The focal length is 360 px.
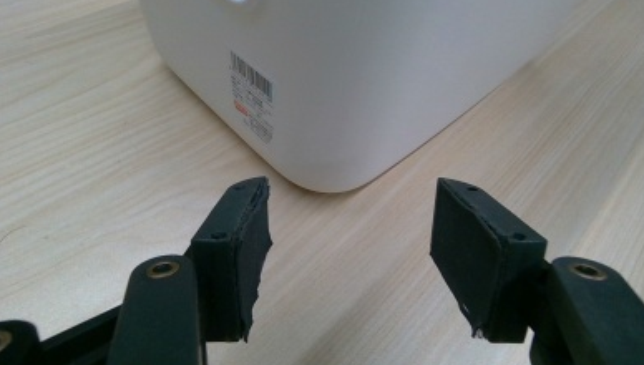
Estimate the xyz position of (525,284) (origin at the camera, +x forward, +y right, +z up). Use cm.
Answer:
(6.9, 3.9, -2.0)

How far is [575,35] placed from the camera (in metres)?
0.315

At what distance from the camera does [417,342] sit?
0.144 meters

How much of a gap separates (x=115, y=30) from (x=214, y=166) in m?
0.140

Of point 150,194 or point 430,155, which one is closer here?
point 150,194

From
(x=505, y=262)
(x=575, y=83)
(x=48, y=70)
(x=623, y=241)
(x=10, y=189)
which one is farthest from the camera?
(x=575, y=83)

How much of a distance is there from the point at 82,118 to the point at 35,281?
0.302 ft

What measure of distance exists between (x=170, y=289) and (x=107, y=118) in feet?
0.559

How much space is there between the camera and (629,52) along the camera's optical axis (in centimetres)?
30.7

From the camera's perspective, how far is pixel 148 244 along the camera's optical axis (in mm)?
156

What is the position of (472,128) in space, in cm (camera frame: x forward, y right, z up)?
(22.6, 9.4, 3.4)

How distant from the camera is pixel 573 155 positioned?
221 millimetres

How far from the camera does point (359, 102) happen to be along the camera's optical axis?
0.415 ft

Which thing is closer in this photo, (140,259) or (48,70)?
(140,259)

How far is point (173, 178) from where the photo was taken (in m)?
0.177

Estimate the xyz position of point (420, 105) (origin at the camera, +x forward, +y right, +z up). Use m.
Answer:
(0.160, 0.044, 0.034)

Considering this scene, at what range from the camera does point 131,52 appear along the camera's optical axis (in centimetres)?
23.2

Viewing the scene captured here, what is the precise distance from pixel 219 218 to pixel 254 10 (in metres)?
0.070

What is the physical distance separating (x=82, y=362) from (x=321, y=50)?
95mm

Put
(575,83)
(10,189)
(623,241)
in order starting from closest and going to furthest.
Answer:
(10,189)
(623,241)
(575,83)

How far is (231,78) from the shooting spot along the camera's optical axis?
151mm

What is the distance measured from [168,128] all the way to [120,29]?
0.104 meters

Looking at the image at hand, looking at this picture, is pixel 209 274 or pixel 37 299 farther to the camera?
pixel 37 299
